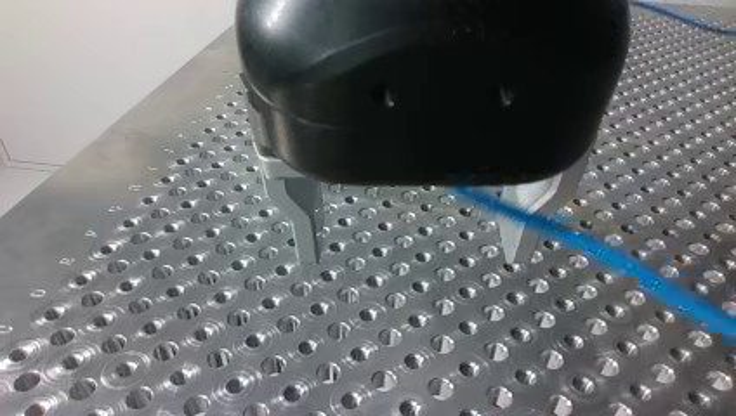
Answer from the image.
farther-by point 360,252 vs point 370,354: 4.6 centimetres
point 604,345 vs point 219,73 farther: point 219,73
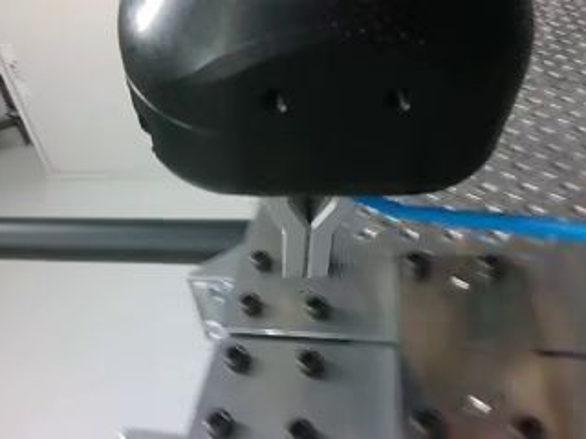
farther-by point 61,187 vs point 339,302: 144.9 centimetres
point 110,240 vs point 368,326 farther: point 110,240
